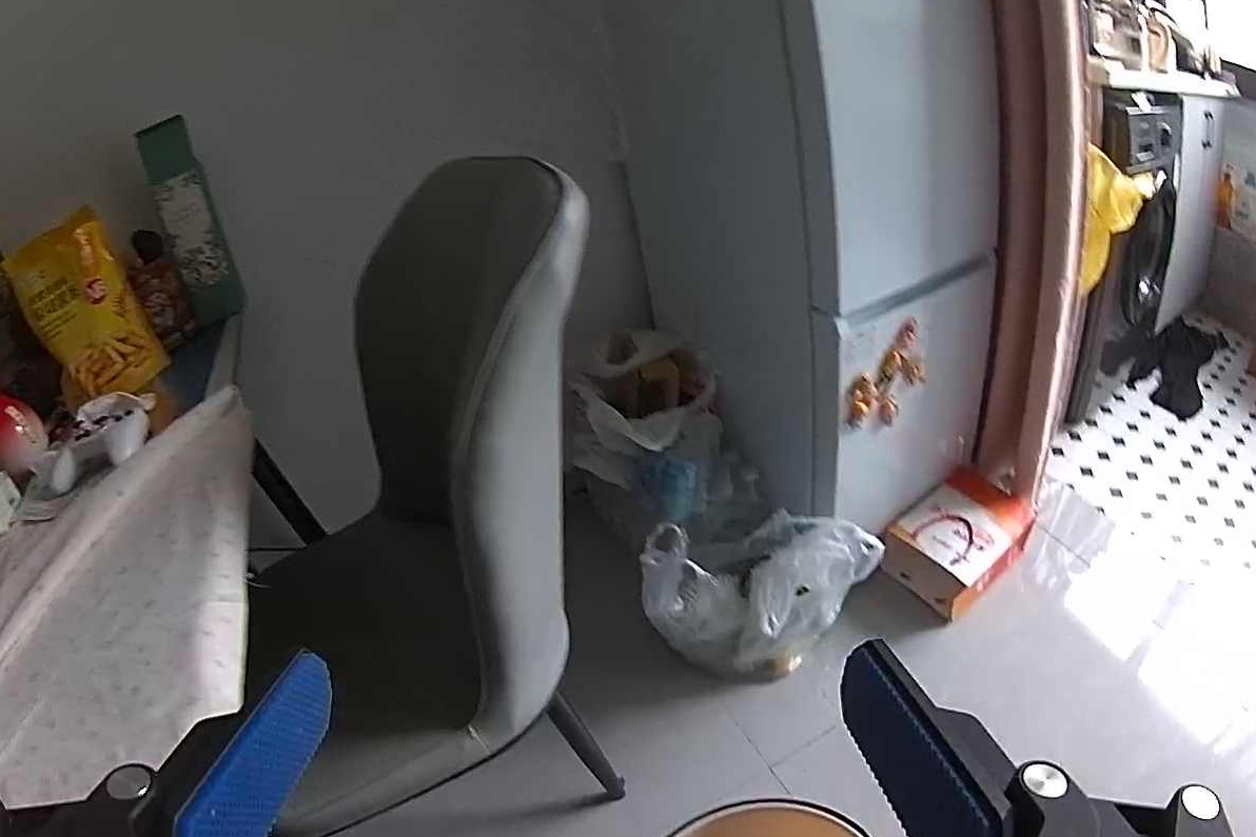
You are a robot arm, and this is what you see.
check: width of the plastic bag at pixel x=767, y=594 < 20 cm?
No
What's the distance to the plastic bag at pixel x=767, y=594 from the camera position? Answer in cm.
The depth is 93.3 cm.
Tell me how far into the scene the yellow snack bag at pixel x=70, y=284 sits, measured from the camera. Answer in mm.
Approximately 672 mm.
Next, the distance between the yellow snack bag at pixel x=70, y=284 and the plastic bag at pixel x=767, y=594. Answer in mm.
Looks like 1124 mm.
